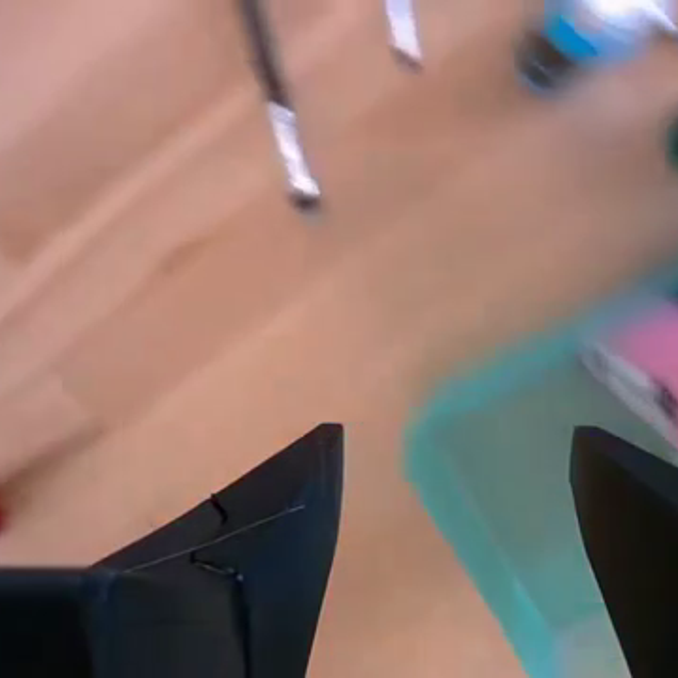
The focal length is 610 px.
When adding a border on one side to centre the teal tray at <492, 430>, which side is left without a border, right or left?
Left
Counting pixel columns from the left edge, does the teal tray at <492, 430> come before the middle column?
No
